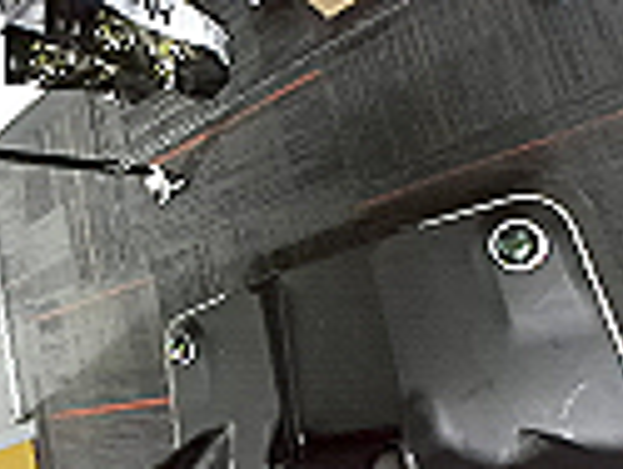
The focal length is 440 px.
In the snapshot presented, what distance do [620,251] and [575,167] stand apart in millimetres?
145

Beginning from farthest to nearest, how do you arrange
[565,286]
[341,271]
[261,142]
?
[261,142], [341,271], [565,286]

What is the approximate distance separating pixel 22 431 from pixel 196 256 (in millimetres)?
1050

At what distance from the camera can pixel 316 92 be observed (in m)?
0.925

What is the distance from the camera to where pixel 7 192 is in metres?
1.631

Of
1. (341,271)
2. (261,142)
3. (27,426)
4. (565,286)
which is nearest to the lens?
(565,286)

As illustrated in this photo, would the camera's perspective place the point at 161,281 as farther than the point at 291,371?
Yes

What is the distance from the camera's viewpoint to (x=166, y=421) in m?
1.187

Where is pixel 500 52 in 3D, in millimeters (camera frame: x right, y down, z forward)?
(319, -307, 738)

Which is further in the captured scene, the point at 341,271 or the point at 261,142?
the point at 261,142

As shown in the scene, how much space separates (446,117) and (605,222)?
0.307m

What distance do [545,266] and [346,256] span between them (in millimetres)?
270

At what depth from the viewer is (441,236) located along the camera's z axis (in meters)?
0.523

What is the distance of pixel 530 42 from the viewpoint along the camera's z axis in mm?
714

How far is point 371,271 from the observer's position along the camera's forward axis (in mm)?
616

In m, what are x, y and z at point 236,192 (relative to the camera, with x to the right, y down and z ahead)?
(-0.179, -0.102, 1.044)

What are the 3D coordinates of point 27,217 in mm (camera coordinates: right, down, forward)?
(-1029, -63, 1559)

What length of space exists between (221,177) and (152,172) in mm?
165

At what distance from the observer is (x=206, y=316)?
733mm

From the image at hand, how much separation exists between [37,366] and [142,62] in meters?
1.369

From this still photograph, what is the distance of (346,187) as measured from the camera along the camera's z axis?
2.933 feet

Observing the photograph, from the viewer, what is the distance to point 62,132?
1.397 meters
